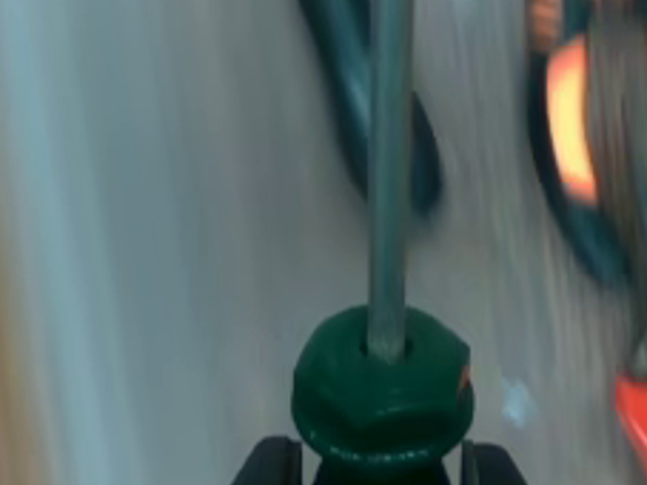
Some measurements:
How far does the spot at pixel column 27, row 469 sit from the spot at pixel column 628, row 483 in inches? Approximately 6.5 inches.
In this picture, how far from the camera is the spot at pixel column 599, row 212 in inches? Roughly 9.2 inches.
Could you tell me how far apart the spot at pixel column 280, row 266 and the spot at pixel column 599, row 212 really are in inches? Around 3.4 inches, point to point.
Tell me the distance from the viewpoint to the spot at pixel column 27, row 469. I need it in inches. Close to 10.3 inches.
